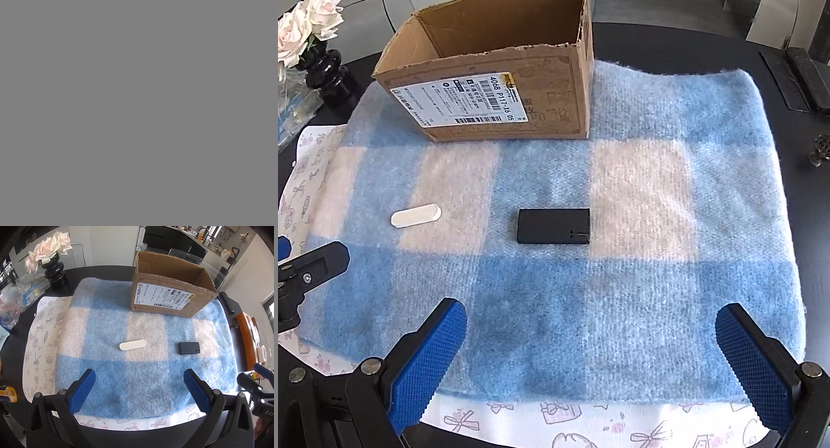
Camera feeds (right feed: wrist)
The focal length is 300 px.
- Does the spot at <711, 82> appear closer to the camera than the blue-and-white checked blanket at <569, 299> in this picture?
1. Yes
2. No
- 2
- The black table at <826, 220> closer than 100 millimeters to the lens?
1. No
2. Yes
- 1
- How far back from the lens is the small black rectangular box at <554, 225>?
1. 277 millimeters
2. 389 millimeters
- 1
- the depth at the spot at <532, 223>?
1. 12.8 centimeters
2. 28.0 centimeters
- 2
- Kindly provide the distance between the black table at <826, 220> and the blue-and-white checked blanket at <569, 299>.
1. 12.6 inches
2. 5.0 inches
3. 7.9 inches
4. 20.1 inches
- 1
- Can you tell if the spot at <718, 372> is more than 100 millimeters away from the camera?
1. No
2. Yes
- 2
